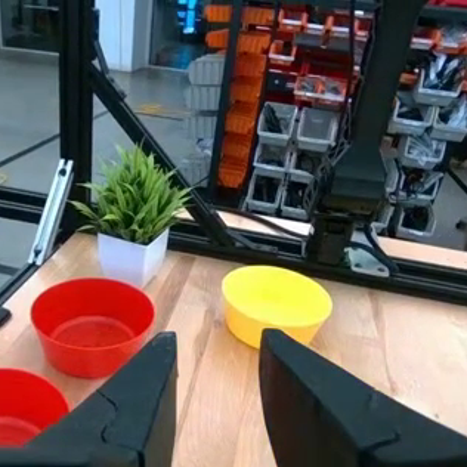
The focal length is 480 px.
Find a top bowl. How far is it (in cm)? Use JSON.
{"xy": [275, 300], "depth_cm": 55.1}
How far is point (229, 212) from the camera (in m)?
0.81
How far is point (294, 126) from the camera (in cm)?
207.1
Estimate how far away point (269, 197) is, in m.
2.31
